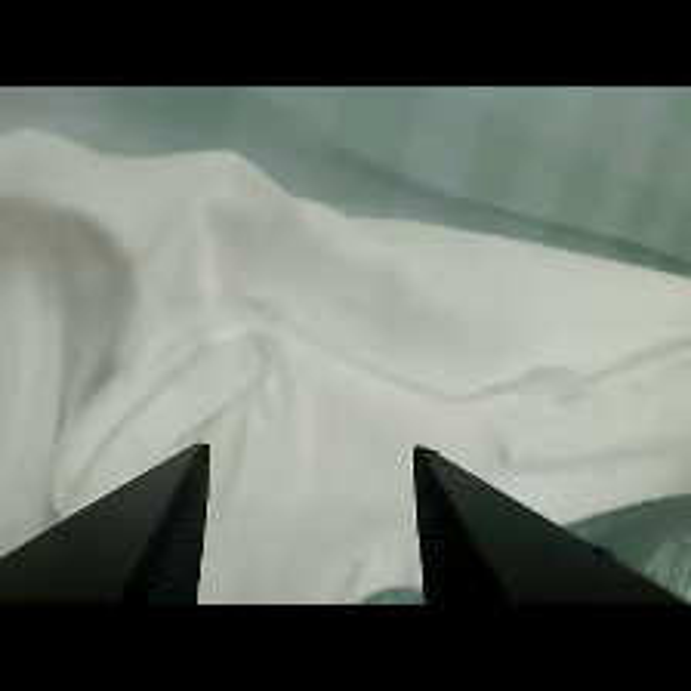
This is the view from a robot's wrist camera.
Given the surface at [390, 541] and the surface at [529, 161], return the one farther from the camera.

surface at [390, 541]

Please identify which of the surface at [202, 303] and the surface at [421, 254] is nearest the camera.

surface at [202, 303]

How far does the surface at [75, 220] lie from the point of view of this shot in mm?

202

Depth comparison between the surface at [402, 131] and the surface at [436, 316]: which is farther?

surface at [436, 316]

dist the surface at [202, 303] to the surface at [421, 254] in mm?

105

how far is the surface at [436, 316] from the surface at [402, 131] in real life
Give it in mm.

90

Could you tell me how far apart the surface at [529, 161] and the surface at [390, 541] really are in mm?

199

